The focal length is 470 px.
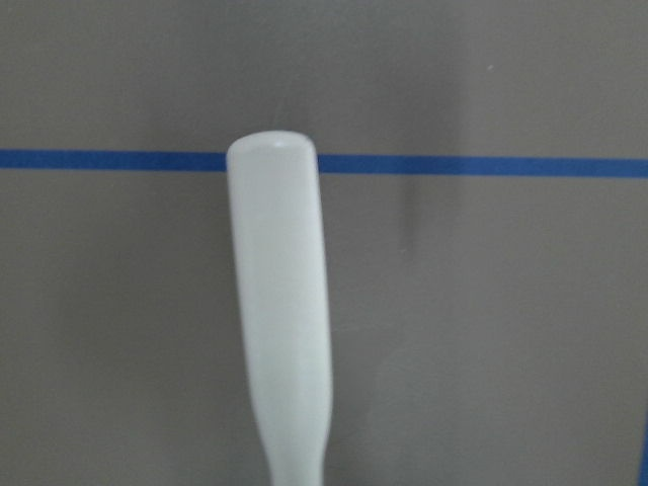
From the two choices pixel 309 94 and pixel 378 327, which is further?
pixel 378 327

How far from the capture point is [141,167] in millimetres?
245

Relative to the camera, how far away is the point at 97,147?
0.797ft

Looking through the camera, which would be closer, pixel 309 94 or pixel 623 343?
pixel 309 94

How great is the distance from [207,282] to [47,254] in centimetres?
8.7

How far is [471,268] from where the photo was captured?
25.8 cm

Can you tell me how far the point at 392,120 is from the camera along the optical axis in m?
0.243

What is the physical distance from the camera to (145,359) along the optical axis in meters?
0.263

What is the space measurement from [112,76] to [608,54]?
254 millimetres

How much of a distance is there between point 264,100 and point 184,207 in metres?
0.070

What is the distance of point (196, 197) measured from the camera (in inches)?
9.79

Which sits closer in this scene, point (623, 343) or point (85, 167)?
point (85, 167)

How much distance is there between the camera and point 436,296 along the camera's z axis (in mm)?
260

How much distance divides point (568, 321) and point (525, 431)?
7.0 centimetres

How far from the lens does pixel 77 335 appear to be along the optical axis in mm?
260

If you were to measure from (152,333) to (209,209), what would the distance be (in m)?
0.077

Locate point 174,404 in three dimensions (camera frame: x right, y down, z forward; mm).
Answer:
(-86, 93, 268)

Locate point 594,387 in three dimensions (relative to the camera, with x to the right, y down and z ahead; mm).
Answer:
(156, 85, 271)

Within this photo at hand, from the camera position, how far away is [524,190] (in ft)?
0.824

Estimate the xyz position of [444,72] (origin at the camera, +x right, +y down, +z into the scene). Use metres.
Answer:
(0.061, -0.087, 0.240)

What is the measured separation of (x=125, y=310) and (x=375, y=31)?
19.9 cm
